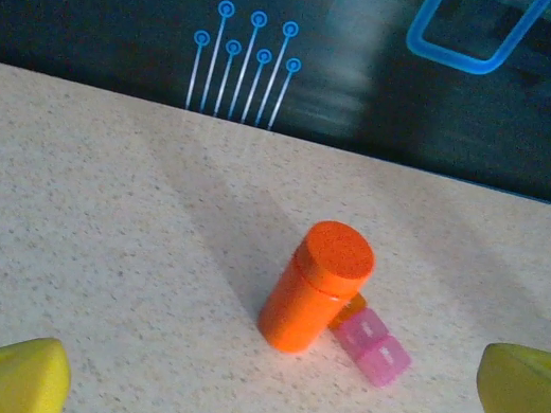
- What distance separates the bottle at pixel column 314, row 287 from the camera? Answer in mm.
- about 274 mm
- Point column 5, row 392 is how far from the bottle at pixel column 314, row 287? Answer in mm.
- about 217 mm
- Say which is more distant from the camera: point column 153, row 76 or the containers at pixel column 375, row 347.
- point column 153, row 76
